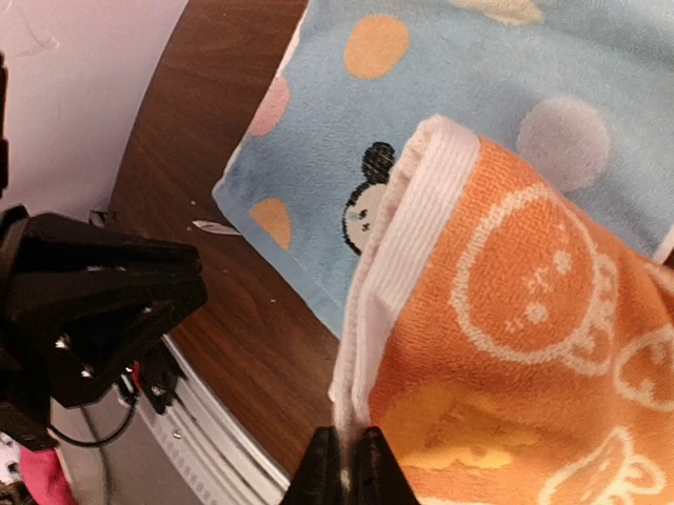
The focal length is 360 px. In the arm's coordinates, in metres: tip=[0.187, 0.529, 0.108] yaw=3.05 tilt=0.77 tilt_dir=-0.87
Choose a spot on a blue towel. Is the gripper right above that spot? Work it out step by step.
Blue towel: pixel (565, 81)
Spot straight below the gripper: (380, 420)
Gap right in the image ≈ 0.071 m
Gap up in the image ≈ 0.137 m
Image right, in the arm's axes = (cos(yaw), sin(yaw)) = (cos(3.05), sin(3.05)) = (-0.996, 0.091)
Image up, in the arm's axes = (-sin(yaw), cos(yaw)) = (-0.091, -0.996)
Move = gap right × image right + gap up × image up = 0.071 × (-0.996, 0.091) + 0.137 × (-0.091, -0.996) = (-0.083, -0.130) m
New position = tip + move = (0.187, 0.529) + (-0.083, -0.130) = (0.104, 0.399) m
Length of the move = √((-0.083)² + (-0.130)²) = 0.154 m
Lined up (within 0.02 m)? 0.154 ≥ 0.02, so no
